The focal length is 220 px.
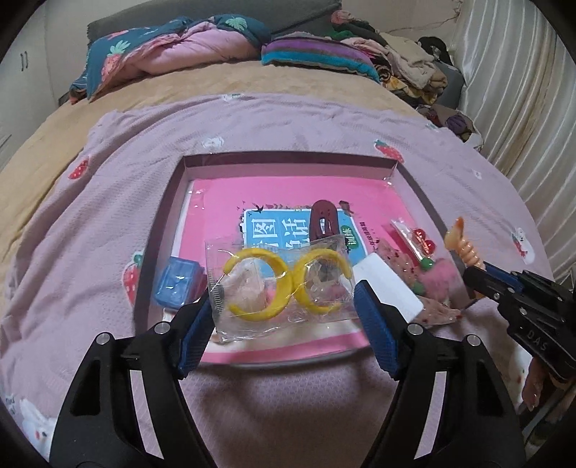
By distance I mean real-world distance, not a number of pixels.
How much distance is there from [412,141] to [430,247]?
331 mm

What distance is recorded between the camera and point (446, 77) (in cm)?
111.1

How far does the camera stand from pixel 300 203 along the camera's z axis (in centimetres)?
26.0

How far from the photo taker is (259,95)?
45.5 centimetres

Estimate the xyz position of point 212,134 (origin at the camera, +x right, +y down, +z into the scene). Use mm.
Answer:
(-124, -158, 330)

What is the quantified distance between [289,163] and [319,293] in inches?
7.78

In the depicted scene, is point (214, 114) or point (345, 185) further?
point (214, 114)

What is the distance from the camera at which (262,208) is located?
9.71 inches

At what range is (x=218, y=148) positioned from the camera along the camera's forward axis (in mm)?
306

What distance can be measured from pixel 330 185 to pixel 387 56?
1.607 meters

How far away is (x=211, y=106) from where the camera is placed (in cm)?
40.2

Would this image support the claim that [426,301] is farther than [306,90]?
No

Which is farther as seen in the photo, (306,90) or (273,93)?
(306,90)

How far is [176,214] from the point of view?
0.729ft

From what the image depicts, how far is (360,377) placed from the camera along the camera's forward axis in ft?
0.471

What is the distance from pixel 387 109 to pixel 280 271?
678 mm

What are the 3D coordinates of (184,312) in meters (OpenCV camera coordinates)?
(-0.044, 0.035, 0.082)
